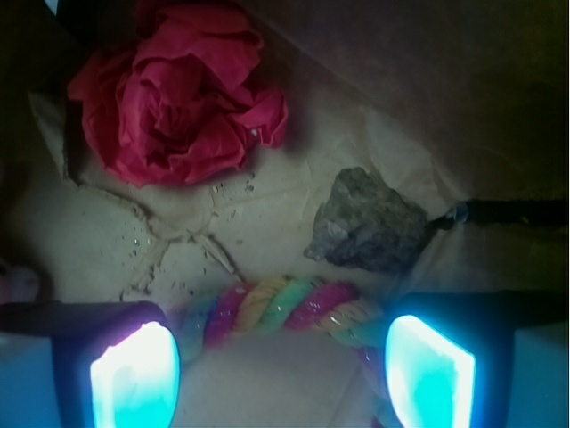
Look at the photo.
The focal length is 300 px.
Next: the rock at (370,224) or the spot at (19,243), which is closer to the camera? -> The rock at (370,224).
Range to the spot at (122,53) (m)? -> Roughly 0.083 meters.
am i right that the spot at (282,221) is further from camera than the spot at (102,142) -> Yes.
